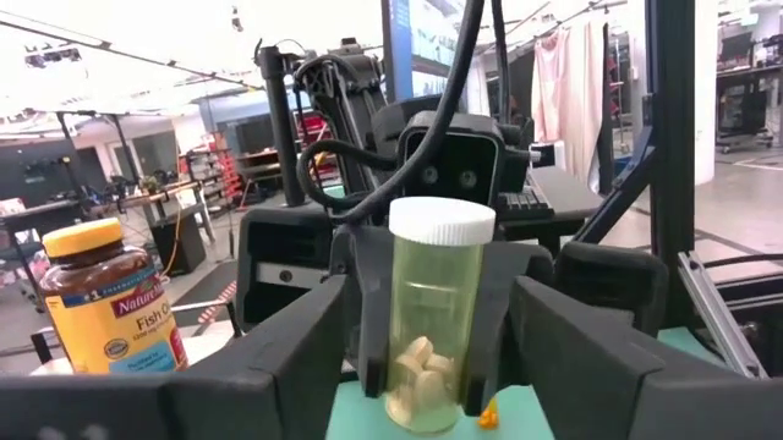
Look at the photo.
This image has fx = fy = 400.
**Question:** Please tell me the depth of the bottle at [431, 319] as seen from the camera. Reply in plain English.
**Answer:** The bottle at [431, 319] lies at roughly 10.2 cm from the camera.

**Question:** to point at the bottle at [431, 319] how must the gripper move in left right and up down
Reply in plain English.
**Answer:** In the plane perpendicular to the gripper's axis, the tool must move to align with the bottle at [431, 319] by 0.1 cm to the left and 0.3 cm down.

